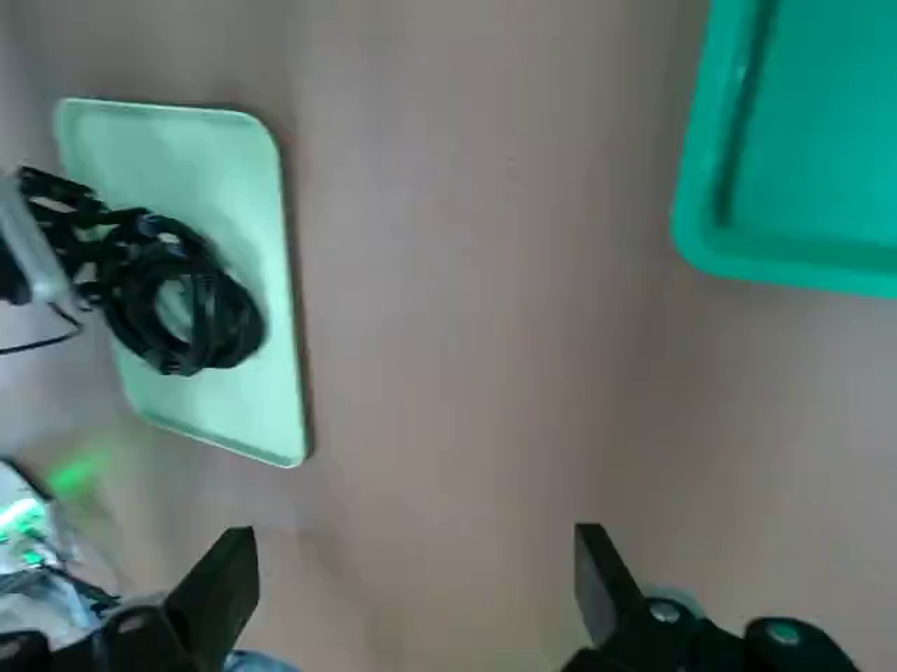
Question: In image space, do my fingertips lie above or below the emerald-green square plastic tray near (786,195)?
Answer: below

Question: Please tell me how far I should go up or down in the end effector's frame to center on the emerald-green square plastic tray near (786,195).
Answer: 4.8 in up

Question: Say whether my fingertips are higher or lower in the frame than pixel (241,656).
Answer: higher

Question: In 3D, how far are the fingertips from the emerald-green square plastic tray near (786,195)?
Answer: 12.8 in

